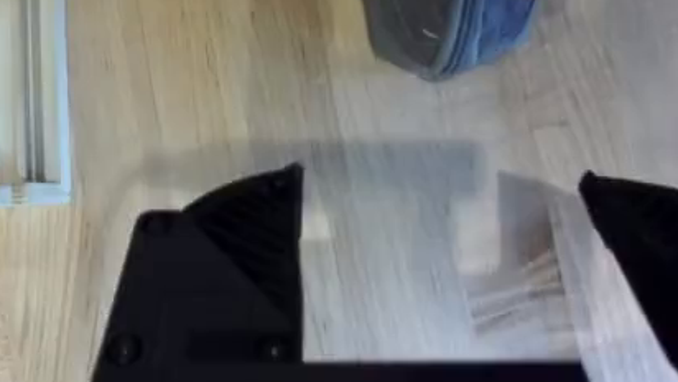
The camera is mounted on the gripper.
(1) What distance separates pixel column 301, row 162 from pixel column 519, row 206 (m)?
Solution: About 0.110 m.
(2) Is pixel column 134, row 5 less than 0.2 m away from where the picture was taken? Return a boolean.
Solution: False
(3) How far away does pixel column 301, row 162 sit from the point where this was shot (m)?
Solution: About 0.304 m.
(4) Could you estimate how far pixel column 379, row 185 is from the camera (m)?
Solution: About 0.303 m.
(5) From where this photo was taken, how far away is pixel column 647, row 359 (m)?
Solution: About 0.299 m.
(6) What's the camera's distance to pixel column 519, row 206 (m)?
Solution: About 0.301 m.
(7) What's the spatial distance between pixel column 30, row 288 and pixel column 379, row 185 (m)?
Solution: About 0.190 m.
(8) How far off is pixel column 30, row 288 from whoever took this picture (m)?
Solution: About 0.309 m.
